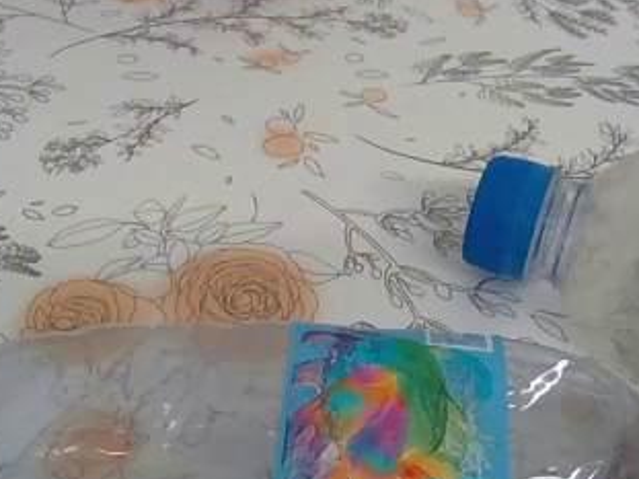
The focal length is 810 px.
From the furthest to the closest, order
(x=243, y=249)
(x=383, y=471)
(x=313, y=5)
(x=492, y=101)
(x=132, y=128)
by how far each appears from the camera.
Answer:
(x=313, y=5) → (x=492, y=101) → (x=132, y=128) → (x=243, y=249) → (x=383, y=471)

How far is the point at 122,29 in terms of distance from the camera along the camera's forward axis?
29.9 centimetres

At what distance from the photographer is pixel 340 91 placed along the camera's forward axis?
11.16 inches

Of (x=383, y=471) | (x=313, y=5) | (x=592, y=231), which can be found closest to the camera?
(x=383, y=471)

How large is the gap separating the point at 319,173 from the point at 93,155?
0.226 feet

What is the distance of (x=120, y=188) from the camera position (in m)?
0.239

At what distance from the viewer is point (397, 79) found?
29.1cm

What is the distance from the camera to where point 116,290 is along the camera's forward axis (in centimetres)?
21.2

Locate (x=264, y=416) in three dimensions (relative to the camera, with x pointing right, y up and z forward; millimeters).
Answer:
(-9, -30, 134)

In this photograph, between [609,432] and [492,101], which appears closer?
[609,432]

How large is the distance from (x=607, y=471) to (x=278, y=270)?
11.4 centimetres

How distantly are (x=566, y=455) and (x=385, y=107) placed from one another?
0.170 m

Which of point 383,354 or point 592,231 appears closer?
point 383,354

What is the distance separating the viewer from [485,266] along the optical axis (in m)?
0.210

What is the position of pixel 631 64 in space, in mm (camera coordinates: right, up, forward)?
(118, 66, 311)

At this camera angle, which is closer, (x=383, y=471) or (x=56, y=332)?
(x=383, y=471)

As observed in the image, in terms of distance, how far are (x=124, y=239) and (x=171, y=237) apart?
1.3cm

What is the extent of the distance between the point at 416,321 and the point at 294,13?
6.02 inches

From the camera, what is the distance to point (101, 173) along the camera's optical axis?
0.243 metres

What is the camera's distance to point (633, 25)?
333 mm

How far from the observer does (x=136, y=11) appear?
0.308m

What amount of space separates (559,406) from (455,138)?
14.8 cm

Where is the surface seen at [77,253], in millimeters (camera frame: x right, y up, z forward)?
(-66, -4, 220)
